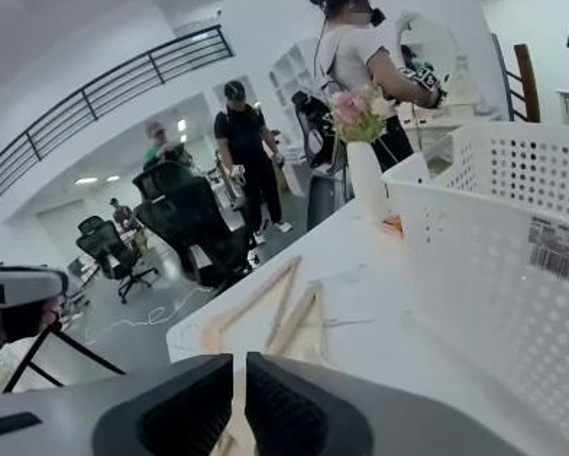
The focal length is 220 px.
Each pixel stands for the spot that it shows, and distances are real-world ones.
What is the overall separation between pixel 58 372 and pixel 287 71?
458.4 centimetres

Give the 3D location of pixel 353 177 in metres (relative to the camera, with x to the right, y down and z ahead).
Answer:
(0.170, -0.123, 0.534)

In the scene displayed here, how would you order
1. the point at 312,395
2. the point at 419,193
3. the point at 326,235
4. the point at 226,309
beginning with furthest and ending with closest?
the point at 326,235 > the point at 226,309 > the point at 419,193 > the point at 312,395

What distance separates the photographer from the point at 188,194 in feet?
3.562

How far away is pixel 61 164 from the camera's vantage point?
288.1 cm

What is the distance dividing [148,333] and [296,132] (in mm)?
3282

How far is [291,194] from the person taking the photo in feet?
11.635

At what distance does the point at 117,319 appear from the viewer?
193.3 cm

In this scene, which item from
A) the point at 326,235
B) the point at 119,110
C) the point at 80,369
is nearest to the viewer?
the point at 326,235

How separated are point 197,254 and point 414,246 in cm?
124.4

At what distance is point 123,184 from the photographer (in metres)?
3.919

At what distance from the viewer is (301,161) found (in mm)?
2550

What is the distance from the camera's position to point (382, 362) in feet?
0.841

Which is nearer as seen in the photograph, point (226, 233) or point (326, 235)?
point (326, 235)

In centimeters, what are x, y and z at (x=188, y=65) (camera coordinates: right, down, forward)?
(-170.1, -323.3, 352.3)

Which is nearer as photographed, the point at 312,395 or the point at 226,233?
the point at 312,395

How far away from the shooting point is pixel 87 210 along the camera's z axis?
3679 millimetres

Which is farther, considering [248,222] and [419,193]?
[248,222]

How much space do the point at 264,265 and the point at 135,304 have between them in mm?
2433

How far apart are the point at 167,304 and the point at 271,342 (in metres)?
2.051

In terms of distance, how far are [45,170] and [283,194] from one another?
4768 millimetres

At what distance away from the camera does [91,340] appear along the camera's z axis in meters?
1.671

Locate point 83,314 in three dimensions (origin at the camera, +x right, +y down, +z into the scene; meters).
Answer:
(-3.000, 1.301, 2.288)
